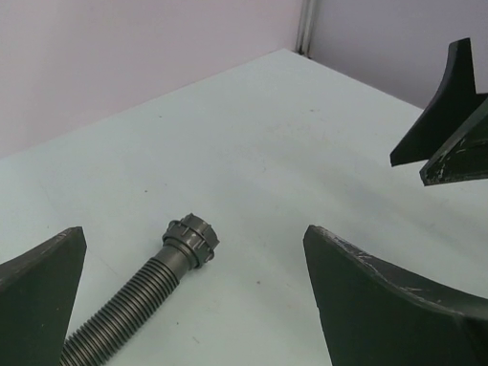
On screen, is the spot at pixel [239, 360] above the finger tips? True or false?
False.
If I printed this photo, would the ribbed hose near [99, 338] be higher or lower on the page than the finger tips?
Lower.
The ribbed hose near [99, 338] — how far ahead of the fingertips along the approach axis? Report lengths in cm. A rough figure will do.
4 cm.
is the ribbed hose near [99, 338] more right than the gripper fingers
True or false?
False.
